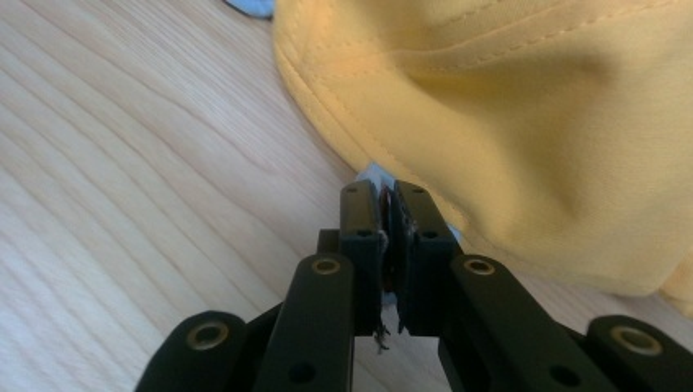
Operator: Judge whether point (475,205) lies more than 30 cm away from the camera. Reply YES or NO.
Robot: NO
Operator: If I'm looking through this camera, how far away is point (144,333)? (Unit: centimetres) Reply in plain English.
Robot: The estimated depth of point (144,333) from the camera is 10.2 cm.
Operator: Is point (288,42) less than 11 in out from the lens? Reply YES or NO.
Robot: YES
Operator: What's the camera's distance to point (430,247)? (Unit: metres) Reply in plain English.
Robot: The distance between the lens and point (430,247) is 0.076 m.
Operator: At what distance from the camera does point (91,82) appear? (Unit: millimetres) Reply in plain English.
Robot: Seen from the camera, point (91,82) lies at a depth of 125 mm.
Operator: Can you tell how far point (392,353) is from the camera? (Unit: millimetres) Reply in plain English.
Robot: Looking through the camera, point (392,353) is about 116 mm away.
